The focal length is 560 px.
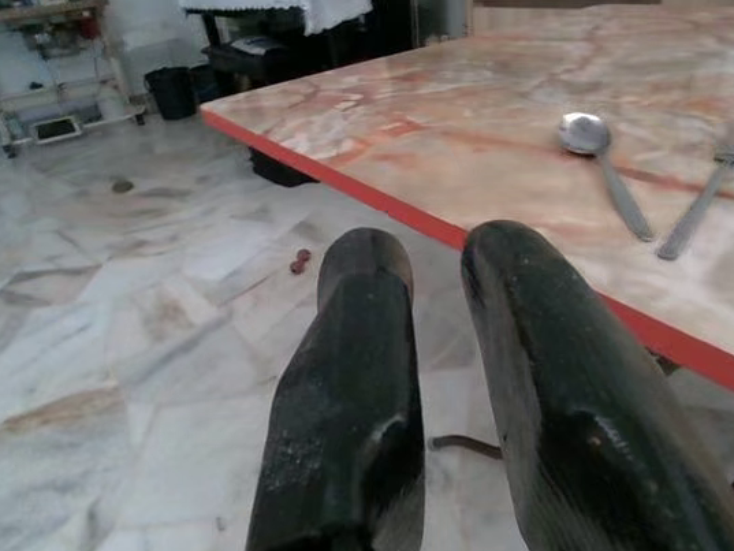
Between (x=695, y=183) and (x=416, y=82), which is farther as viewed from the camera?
(x=416, y=82)

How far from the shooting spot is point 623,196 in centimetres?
35.0

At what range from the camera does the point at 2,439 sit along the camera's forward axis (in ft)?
4.18

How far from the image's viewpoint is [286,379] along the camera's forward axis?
7.5 centimetres

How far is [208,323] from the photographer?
1549mm

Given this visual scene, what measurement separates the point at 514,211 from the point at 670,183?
110mm

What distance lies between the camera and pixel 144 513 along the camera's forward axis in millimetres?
1052

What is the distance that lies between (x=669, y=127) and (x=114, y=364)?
4.582ft

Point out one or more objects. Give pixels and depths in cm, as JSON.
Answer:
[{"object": "spoon", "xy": [592, 140], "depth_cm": 41.5}]

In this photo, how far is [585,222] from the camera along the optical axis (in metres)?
0.33

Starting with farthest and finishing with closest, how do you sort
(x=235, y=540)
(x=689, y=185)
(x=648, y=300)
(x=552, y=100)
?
(x=235, y=540), (x=552, y=100), (x=689, y=185), (x=648, y=300)

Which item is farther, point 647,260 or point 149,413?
point 149,413

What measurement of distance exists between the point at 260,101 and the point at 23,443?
102.4 cm

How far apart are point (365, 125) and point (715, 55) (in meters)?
0.45

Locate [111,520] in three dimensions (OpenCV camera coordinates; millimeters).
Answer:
(-474, 454, 1047)

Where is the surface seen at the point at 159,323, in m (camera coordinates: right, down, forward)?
(-0.584, 0.133, 1.582)

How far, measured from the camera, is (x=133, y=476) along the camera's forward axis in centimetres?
113.1

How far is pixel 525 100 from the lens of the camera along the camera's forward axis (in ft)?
1.85
